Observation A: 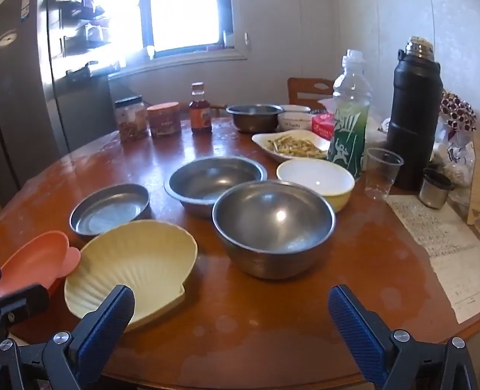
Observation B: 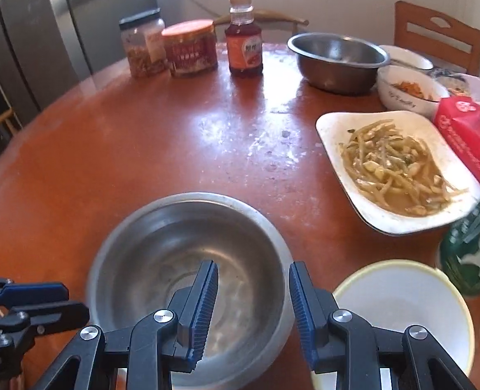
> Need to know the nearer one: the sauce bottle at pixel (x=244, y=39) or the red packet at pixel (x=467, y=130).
red packet
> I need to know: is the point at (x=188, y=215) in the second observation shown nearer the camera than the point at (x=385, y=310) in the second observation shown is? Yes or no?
No.
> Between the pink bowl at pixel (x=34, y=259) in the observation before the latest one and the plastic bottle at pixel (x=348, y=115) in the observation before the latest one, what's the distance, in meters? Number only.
0.524
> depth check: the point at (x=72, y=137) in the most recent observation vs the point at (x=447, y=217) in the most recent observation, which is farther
point at (x=72, y=137) in the most recent observation
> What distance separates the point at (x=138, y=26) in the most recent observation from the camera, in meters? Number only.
0.407
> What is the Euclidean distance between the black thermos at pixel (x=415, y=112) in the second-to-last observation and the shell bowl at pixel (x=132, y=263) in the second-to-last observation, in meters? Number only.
0.496
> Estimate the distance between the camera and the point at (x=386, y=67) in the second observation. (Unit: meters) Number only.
0.300
